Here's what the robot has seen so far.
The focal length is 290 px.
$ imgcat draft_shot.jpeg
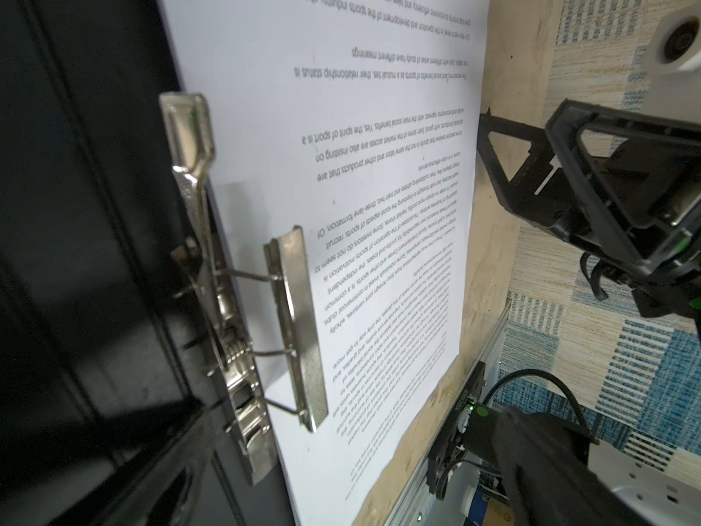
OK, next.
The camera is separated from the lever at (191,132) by 7.2 centimeters.
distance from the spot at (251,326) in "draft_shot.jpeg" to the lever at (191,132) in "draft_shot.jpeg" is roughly 5.8 centimeters
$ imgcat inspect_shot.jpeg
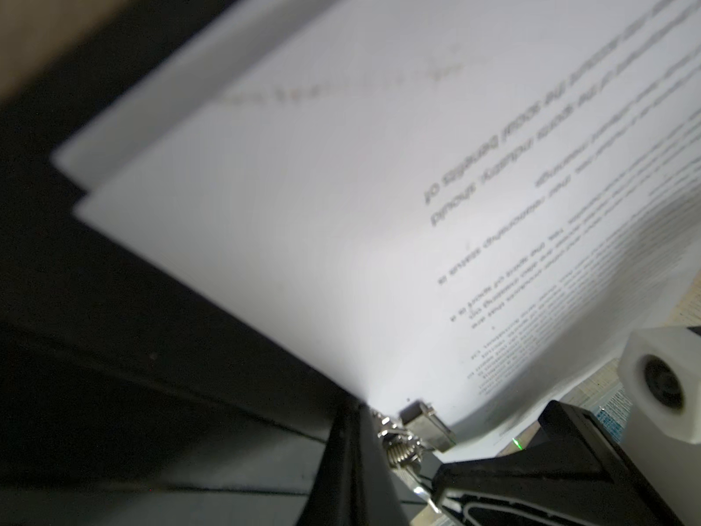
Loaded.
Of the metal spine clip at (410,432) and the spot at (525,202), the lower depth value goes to the spot at (525,202).
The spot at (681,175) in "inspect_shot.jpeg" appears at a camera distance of 9.9 centimeters.
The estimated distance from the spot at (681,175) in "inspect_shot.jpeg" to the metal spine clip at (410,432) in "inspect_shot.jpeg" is 13.6 centimeters.
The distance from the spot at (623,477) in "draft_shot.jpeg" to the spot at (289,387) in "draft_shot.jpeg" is 39.7 centimeters.
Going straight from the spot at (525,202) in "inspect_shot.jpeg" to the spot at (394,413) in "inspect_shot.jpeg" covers 8.5 centimeters.
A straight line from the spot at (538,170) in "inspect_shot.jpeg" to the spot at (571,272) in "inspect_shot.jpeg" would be 6.2 centimeters long.
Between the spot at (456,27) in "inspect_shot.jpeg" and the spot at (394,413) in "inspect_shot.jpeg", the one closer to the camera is the spot at (456,27) in "inspect_shot.jpeg".
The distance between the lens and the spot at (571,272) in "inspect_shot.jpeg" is 10.8 centimeters.
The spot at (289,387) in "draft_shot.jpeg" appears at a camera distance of 12.3 centimeters.
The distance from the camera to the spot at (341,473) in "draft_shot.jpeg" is 17.2 centimeters.
